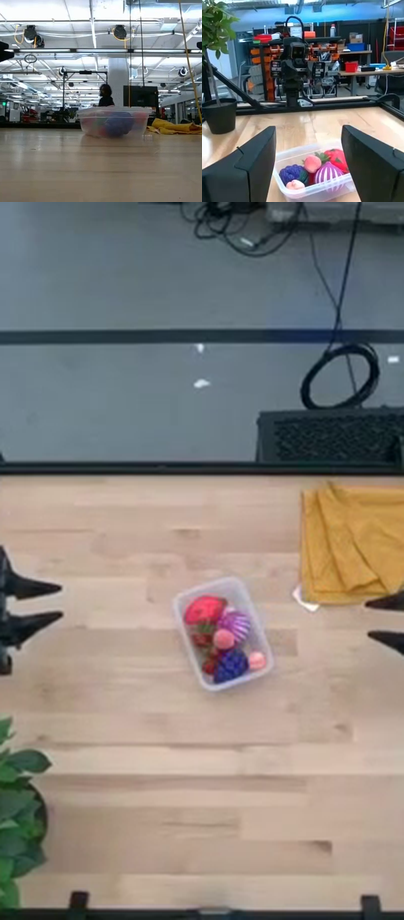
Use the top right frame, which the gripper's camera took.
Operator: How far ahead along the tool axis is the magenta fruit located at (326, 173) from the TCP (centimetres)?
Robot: Approx. 14.4 centimetres.
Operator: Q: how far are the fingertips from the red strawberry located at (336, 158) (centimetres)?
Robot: approx 26.2 centimetres
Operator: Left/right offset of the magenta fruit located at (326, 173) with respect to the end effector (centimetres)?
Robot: It comes to 4.9 centimetres right.
